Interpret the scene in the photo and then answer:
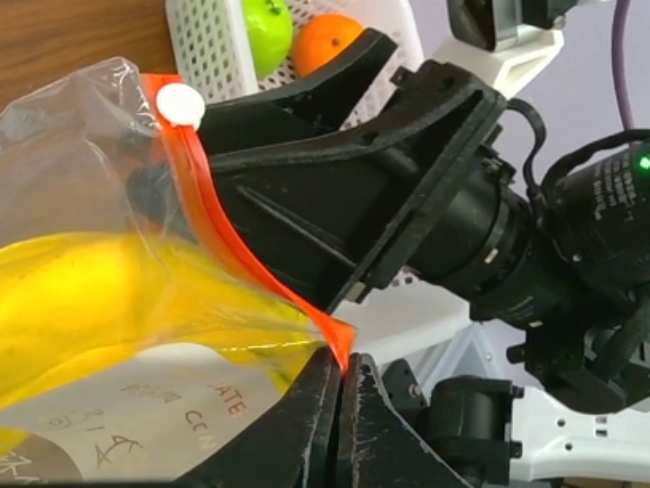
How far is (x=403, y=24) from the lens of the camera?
0.61 m

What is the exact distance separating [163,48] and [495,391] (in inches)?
14.75

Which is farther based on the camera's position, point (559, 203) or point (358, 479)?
point (559, 203)

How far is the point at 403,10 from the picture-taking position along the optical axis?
1.993 feet

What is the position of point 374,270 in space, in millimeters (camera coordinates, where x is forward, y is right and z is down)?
(227, 18, 10)

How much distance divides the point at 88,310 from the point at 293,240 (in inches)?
3.09

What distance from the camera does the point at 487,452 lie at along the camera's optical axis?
45.8cm

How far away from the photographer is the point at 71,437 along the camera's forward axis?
0.15 m

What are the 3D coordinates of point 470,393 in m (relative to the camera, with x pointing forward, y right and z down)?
(0.489, 0.117, 0.120)

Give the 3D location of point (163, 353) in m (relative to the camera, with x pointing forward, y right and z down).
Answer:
(0.155, -0.039, 0.027)

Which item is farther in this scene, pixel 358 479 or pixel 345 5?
pixel 345 5

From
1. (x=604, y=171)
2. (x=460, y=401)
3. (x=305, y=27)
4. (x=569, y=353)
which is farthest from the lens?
(x=305, y=27)

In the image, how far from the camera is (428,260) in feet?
0.85

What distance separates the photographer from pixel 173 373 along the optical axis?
0.504ft

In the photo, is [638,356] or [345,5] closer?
[638,356]

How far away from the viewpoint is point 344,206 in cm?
21.6

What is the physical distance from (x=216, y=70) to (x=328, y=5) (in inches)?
7.95

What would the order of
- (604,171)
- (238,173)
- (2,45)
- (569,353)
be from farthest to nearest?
1. (2,45)
2. (569,353)
3. (604,171)
4. (238,173)

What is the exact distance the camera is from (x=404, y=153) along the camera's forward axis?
0.21 metres

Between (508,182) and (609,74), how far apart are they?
0.42 m

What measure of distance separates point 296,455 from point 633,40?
2.048ft

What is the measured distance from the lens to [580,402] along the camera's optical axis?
0.31 m
